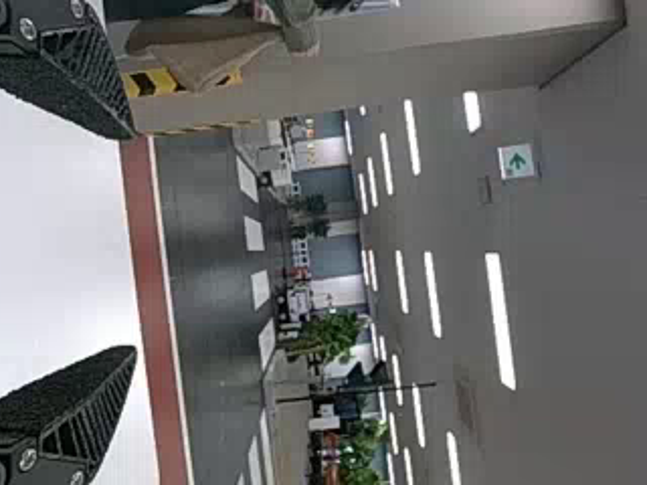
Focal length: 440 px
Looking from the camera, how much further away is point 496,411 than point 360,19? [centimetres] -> About 248 cm.
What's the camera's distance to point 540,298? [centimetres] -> About 337 cm.
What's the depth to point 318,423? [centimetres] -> About 1029 cm.
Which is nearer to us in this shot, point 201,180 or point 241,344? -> Point 201,180.
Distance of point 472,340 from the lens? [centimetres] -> About 512 cm.
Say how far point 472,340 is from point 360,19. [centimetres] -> About 402 cm.
